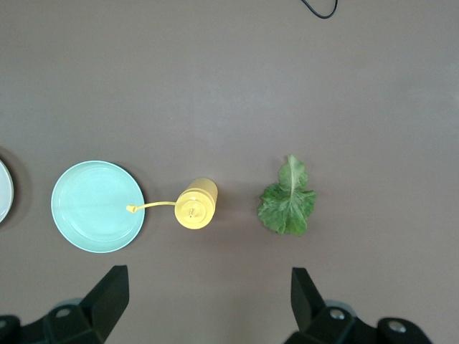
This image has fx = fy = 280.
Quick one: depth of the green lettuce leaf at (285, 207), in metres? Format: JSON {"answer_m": 0.588}
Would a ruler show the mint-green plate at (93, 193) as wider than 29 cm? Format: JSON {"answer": false}
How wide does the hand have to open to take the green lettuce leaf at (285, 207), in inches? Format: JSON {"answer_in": 4.1}
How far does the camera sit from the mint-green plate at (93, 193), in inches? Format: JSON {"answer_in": 23.4}
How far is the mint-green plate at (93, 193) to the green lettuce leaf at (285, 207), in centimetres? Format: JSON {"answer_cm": 41.2}
